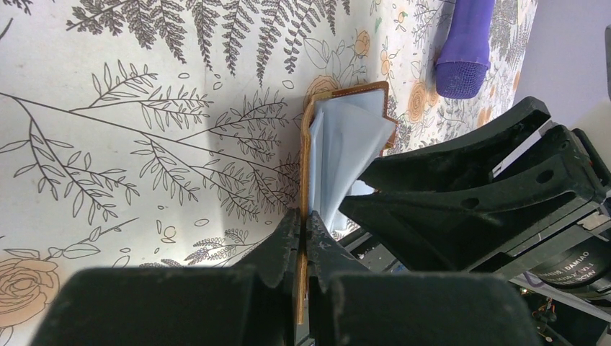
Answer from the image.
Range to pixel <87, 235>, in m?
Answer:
0.120 meters.
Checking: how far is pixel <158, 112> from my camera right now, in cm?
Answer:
12.9 centimeters.
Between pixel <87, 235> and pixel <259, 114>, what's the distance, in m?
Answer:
0.095 meters.
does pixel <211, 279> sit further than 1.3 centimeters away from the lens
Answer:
Yes.
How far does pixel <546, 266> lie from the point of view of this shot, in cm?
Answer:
16.5 centimeters.
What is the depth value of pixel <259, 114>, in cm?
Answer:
16.8 centimeters.
